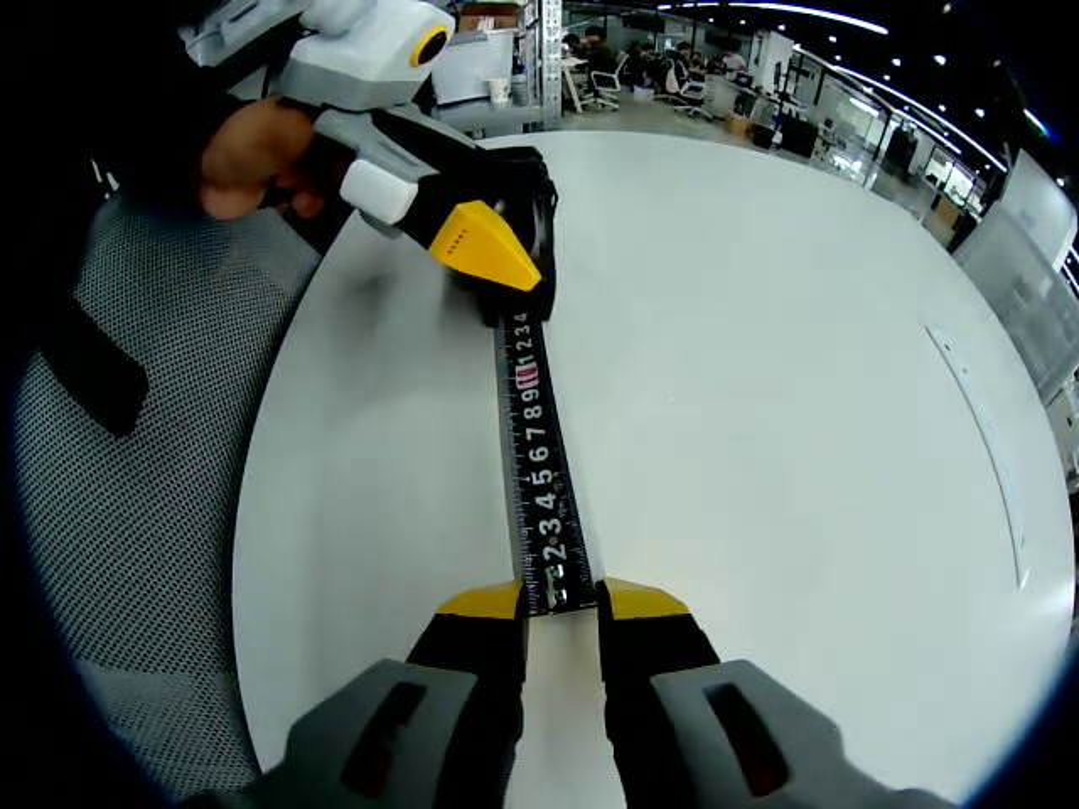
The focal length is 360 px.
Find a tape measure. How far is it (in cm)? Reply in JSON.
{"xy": [545, 521], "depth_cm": 12.4}
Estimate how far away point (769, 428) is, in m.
0.158
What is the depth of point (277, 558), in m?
0.127
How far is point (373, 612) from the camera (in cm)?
11.8
